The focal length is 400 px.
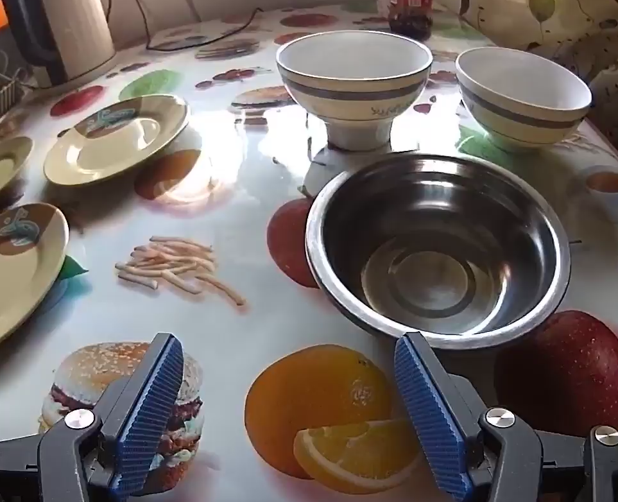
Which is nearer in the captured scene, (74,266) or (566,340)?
(566,340)

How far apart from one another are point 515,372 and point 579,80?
23.9 centimetres

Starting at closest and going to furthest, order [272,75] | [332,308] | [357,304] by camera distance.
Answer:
[357,304] → [332,308] → [272,75]

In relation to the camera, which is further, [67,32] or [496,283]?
[67,32]

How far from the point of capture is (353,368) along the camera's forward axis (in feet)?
0.58

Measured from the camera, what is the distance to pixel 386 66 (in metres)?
0.28

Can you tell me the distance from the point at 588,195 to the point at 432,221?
14.0 centimetres

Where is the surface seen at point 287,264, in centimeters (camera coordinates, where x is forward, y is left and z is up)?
(22.5, 1.2, -0.8)

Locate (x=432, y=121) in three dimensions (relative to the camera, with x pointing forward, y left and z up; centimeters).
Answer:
(31.5, -10.7, 11.0)

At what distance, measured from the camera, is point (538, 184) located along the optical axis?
0.25 m

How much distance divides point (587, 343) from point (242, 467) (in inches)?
7.05

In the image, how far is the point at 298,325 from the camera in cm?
19.6

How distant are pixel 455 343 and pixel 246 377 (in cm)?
9.6

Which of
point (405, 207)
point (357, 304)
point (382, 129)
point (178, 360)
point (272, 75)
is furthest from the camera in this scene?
point (272, 75)

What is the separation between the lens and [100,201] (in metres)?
0.28

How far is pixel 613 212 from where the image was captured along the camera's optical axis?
0.737ft

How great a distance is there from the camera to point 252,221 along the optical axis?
25.1 centimetres

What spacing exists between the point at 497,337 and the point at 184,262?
177 mm

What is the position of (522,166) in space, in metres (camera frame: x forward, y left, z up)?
(0.266, -0.164, 0.063)

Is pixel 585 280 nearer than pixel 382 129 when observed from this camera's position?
Yes

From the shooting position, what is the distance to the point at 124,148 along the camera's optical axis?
31.9 centimetres

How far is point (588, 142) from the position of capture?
279 mm

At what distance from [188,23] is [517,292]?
0.76 m
